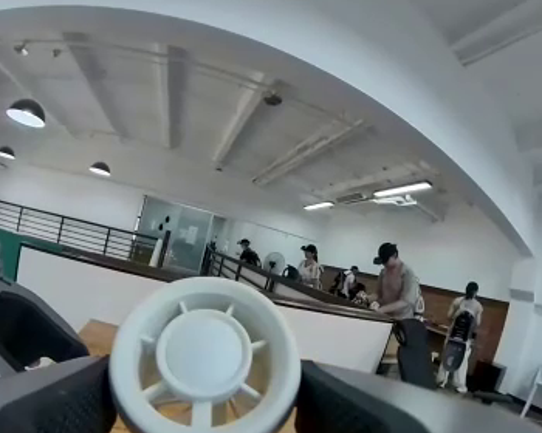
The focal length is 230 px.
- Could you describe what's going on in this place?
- This is a wide-angle, tilted view of a bright indoor workspace with white walls and exposed beams overhead. Several people, most of them in dark caps, are standing in the background behind low partitions. A pale, round, spoked object fills the front of the view, between dark gripper parts.
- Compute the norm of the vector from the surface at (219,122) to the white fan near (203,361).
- 530 cm
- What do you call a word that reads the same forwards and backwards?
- A palindrome
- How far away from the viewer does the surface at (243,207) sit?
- 653 cm
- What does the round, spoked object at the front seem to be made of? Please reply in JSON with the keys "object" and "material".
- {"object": "round spoked object", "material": "plastic"}
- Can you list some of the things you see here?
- People, caps, ceiling lights, railings, partitions, a spoked wheel-like object
